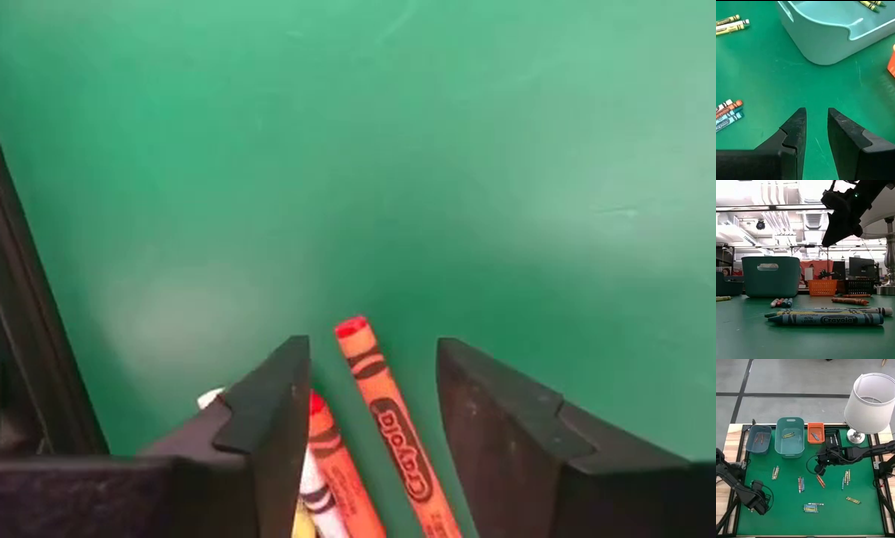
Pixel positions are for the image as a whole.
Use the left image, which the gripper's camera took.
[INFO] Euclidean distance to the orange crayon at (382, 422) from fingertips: 17 millimeters.
